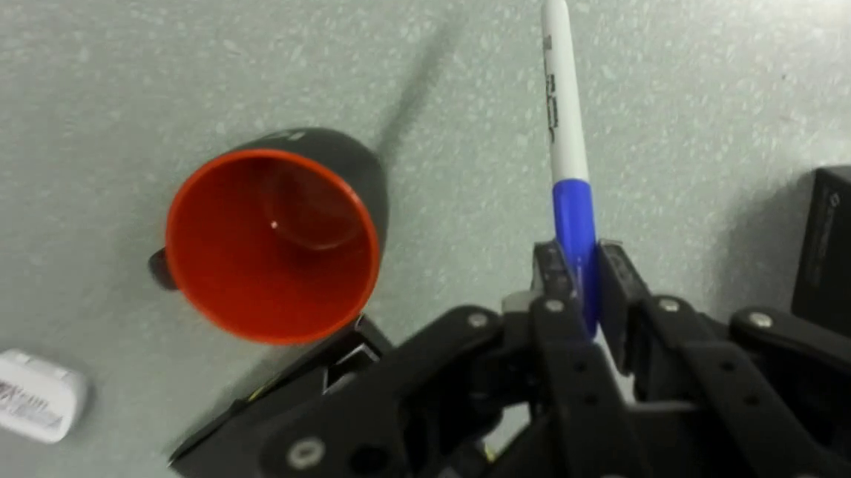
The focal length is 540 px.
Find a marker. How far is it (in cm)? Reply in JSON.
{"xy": [575, 230], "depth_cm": 16.9}
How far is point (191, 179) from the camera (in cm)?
21.7
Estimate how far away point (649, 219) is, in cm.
31.5
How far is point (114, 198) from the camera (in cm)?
31.0
